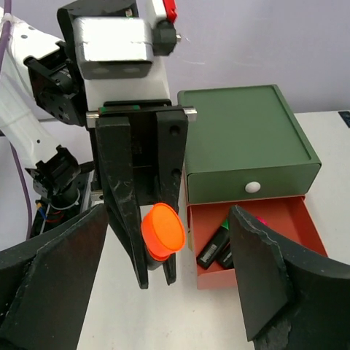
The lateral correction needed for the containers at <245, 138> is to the right.
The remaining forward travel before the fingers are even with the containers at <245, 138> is 237mm.
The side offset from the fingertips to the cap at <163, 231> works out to 2mm to the left.
